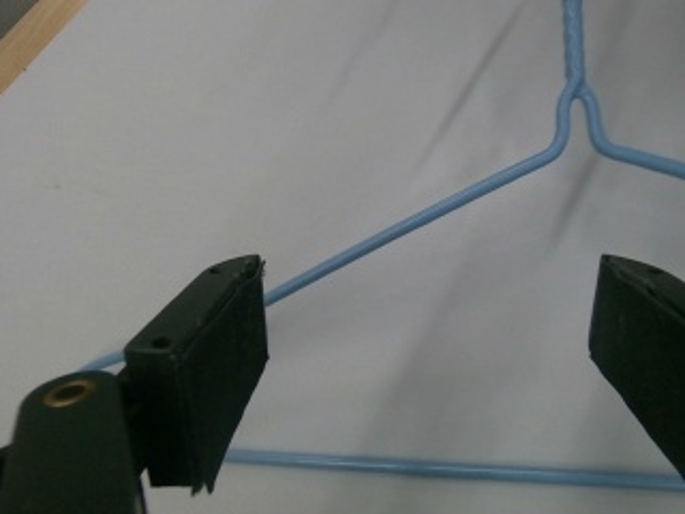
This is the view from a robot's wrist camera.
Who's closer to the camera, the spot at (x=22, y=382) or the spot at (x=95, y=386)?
the spot at (x=95, y=386)
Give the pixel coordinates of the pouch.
pouch not visible
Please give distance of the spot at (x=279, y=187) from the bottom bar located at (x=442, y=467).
0.133 m
